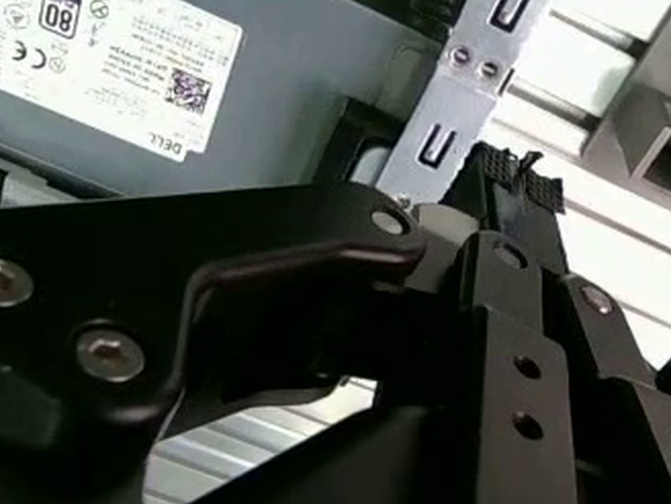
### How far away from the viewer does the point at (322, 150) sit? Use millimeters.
213 millimeters or so.

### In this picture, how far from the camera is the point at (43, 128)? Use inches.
That's 8.8 inches.

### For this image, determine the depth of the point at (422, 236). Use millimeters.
About 117 millimeters from the camera.

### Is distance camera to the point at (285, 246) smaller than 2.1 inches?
no

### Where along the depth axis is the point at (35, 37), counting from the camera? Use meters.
0.211 meters, roughly.

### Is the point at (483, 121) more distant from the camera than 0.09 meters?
yes

